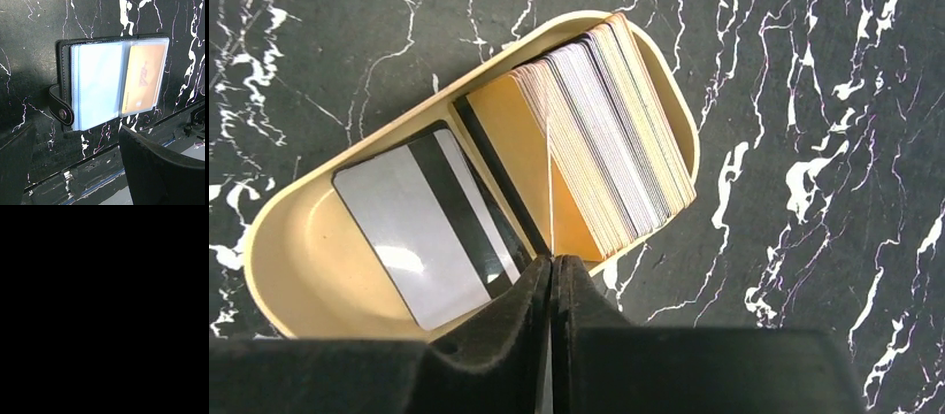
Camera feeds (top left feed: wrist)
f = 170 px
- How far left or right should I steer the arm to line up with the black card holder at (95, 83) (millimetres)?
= 20 right
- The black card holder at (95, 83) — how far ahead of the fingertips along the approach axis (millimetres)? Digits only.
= 57
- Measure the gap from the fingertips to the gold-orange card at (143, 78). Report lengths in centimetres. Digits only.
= 12.2
